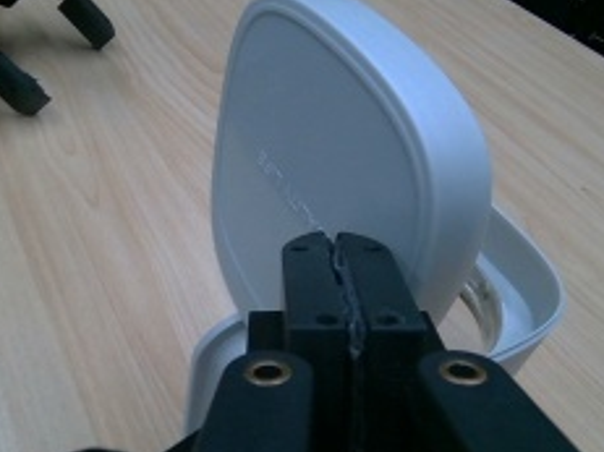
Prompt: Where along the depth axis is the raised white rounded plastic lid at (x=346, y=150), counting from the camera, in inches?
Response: The estimated depth of the raised white rounded plastic lid at (x=346, y=150) from the camera is 4.2 in.

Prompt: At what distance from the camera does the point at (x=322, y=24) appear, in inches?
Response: The distance from the camera to the point at (x=322, y=24) is 4.1 in.

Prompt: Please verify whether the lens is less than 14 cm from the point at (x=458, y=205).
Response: yes

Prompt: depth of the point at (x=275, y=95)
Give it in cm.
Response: The point at (x=275, y=95) appears at a camera distance of 13.4 cm.

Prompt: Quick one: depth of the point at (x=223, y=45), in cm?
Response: The estimated depth of the point at (x=223, y=45) from the camera is 45.0 cm.

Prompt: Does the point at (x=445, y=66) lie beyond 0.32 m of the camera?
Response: yes

